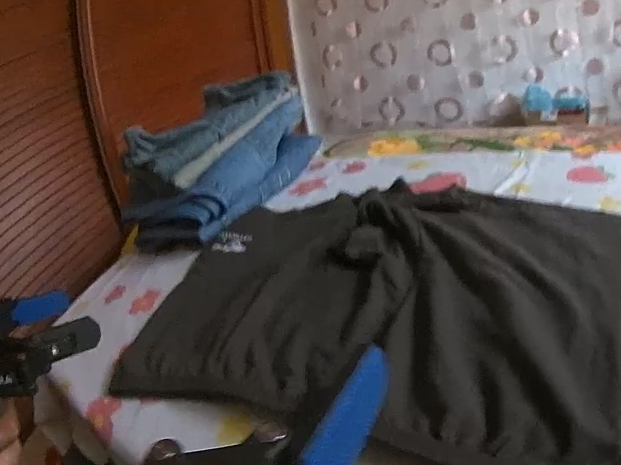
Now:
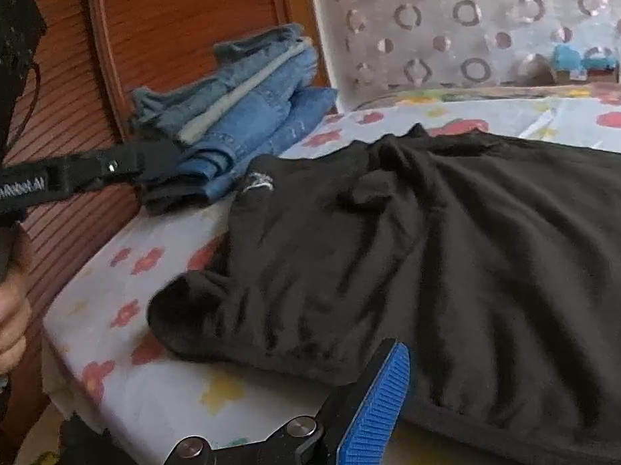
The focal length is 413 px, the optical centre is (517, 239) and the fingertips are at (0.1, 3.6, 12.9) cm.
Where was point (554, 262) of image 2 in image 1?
[531, 316]
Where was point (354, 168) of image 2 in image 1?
[344, 222]
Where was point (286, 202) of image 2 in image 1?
[282, 255]
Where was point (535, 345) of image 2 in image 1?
[517, 389]
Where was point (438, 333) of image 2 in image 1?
[434, 380]
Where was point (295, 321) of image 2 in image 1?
[302, 368]
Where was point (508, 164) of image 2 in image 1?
[487, 222]
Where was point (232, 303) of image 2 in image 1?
[237, 347]
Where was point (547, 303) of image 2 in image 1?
[526, 352]
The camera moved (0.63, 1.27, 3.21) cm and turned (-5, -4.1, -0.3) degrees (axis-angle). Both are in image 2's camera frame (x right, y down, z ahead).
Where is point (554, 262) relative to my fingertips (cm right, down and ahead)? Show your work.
Match in image 1: (531, 316)
Lens distortion: small
Corrected for the turn = (531, 316) rotated by (5, 4.1, 0.3) degrees = (560, 280)
Parallax in y = 280 - 262 = 18 px
Pixels from centre = 280 - 239 = 41 px
Depth = (focal length × move down - pixels from centre × move ahead) / parallax = (413 × 1.27 - 41 × 3.21) / 18 = (524.51 - 131.61) / 18 = 392.9 / 18 = 21.8 cm
Right of the camera = (x - centre x) × depth / focal length = (554 - 517) × 21.8 / 413 = 2.0 cm
Down from the camera = (y - centre y) × depth / focal length = (262 - 239) × 21.8 / 413 = 1.2 cm
Offset = (right, down, depth) - fingertips = (2.0, 1.2, 21.8) - (0.1, 3.6, 12.9) = (1.9, -2.4, 8.9) cm
Between the fingers? no
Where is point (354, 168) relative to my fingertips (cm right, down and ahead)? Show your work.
Match in image 1: (344, 222)
Lens distortion: small
Corrected for the turn = (344, 222) rotated by (5, 4.1, 0.3) degrees = (377, 186)
Parallax in x = 377 - 354 = 23 px
Pixels from centre = 377 - 517 = -140 px
Depth = (focal length × move right - pixels from centre × move ahead) / parallax = (413 × 0.63 - (-140) × 3.21) / 23 = (260.19 - (-449.4)) / 23 = 709.59 / 23 = 30.9 cm
Right of the camera ≈ -13.0 cm
Down from the camera ≈ -5.7 cm
Offset = (right, down, depth) - fingertips = (-13.0, -5.7, 30.9) - (0.1, 3.6, 12.9) = (-13.1, -9.3, 18.0) cm
Between the fingers? no
